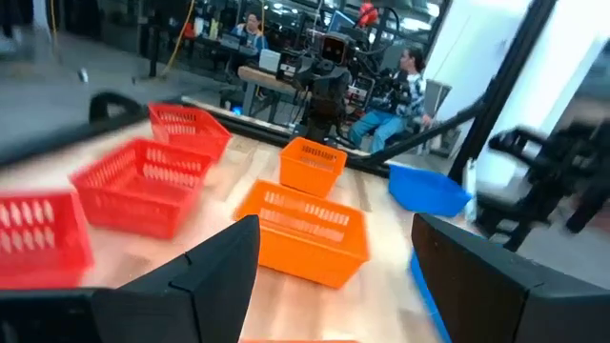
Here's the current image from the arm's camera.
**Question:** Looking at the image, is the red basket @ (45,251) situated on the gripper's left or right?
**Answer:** left

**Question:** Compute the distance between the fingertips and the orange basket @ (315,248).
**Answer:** 216mm

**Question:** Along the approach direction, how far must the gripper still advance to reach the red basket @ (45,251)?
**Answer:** 131mm

